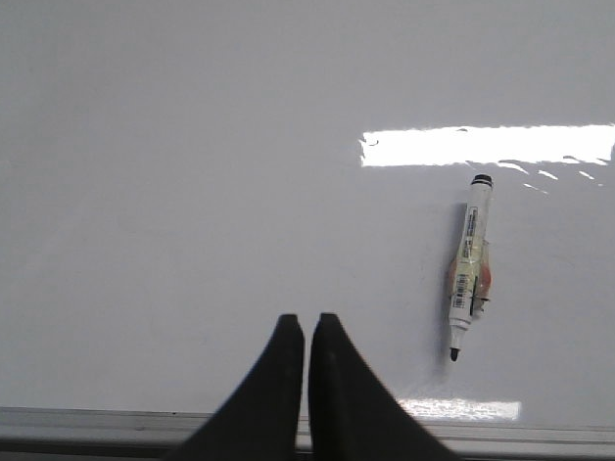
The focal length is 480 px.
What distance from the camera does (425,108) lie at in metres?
0.409

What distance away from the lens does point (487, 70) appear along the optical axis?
1.384 feet

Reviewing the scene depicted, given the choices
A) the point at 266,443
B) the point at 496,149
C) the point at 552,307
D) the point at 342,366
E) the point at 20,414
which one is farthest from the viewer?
the point at 496,149

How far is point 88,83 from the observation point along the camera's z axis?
413 millimetres

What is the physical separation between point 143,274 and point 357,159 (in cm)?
18.7

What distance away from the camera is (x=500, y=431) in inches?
12.59

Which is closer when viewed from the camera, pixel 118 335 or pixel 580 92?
pixel 118 335

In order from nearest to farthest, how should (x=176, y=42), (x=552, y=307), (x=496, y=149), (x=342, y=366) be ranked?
(x=342, y=366) < (x=552, y=307) < (x=496, y=149) < (x=176, y=42)

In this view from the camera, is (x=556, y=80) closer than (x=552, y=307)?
No

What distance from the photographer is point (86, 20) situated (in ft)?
1.431

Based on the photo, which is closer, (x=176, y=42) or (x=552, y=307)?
(x=552, y=307)

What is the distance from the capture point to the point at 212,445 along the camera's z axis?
2.56 inches

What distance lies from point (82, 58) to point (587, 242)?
44.1 cm

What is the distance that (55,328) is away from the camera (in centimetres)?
33.8

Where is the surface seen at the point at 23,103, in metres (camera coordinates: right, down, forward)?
(-0.237, -0.106, 0.404)

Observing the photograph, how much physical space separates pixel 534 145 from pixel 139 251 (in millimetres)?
324

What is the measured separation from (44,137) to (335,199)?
0.241 metres

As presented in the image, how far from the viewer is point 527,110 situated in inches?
16.09

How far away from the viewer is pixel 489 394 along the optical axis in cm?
32.8

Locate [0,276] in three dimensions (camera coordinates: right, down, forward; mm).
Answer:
(-219, 33, 351)

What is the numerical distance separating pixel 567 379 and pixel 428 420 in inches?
3.94

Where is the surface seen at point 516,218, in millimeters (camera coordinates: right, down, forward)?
(162, -9, 375)

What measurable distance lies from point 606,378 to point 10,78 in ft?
1.696
